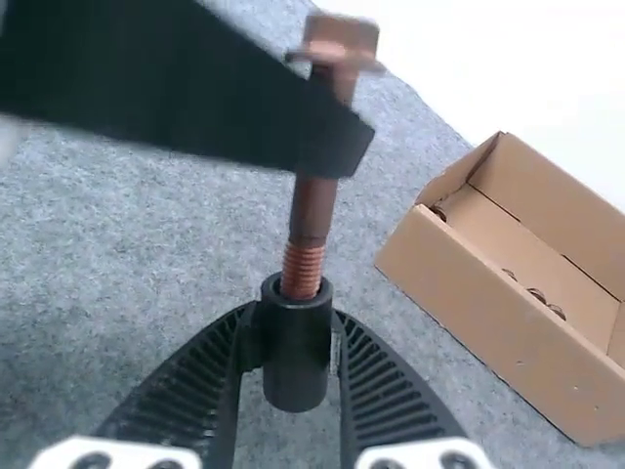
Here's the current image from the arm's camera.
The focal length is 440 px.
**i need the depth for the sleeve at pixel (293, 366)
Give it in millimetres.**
approximately 120 mm

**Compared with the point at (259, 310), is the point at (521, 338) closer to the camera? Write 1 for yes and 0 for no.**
0

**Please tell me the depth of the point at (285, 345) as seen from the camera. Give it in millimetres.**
approximately 116 mm

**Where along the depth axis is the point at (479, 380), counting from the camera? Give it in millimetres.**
approximately 302 mm

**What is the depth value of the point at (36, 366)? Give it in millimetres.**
approximately 210 mm

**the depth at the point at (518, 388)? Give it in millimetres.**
approximately 304 mm

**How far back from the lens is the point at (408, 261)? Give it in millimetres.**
approximately 316 mm

